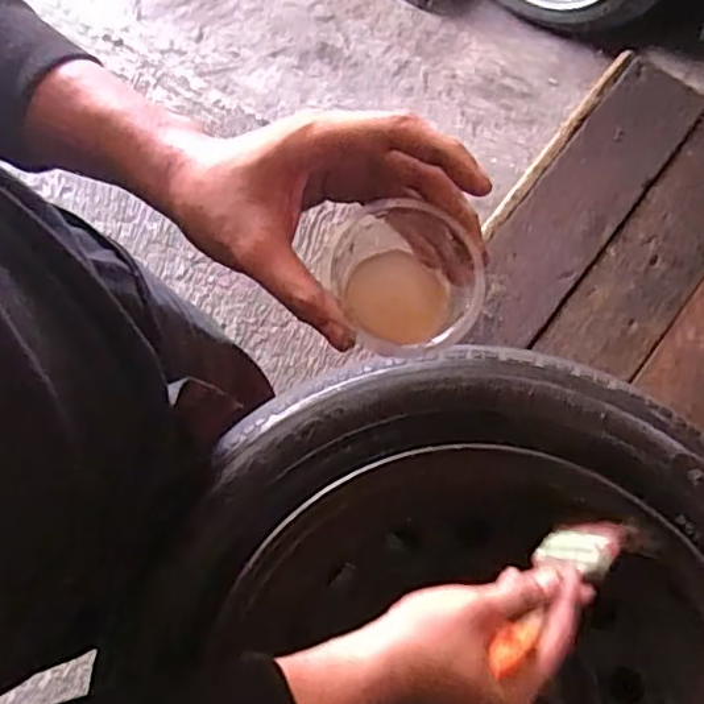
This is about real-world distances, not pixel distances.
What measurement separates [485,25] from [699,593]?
148.3 cm

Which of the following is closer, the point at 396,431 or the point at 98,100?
the point at 98,100

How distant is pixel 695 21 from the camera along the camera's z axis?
1.427m

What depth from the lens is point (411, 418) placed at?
0.555m

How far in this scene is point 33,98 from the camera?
0.363 metres

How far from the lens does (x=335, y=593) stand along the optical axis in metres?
0.624

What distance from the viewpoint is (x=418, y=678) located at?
1.366ft

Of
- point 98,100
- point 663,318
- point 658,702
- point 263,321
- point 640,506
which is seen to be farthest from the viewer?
point 263,321

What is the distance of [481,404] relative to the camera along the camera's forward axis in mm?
555

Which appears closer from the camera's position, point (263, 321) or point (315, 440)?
point (315, 440)

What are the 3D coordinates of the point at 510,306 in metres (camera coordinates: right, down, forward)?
(0.161, -0.046, 0.749)

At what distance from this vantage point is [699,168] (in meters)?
0.780

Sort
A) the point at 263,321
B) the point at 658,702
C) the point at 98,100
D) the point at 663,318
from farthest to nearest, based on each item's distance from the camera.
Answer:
the point at 263,321 > the point at 663,318 > the point at 658,702 > the point at 98,100

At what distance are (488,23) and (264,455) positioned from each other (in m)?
1.461

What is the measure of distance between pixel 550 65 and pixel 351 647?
5.023ft

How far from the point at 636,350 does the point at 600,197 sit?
16.6 centimetres

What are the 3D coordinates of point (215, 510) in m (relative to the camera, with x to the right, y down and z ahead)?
(-0.098, 0.114, 0.530)

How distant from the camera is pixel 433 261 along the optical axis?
37.0 centimetres

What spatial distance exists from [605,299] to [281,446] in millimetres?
389

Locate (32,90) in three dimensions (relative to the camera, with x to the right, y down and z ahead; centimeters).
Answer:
(-15.8, -12.9, 36.4)

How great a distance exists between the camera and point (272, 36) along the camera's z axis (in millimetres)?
1667

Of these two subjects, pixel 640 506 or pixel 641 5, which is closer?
pixel 640 506

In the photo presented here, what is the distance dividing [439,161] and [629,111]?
22.88 inches
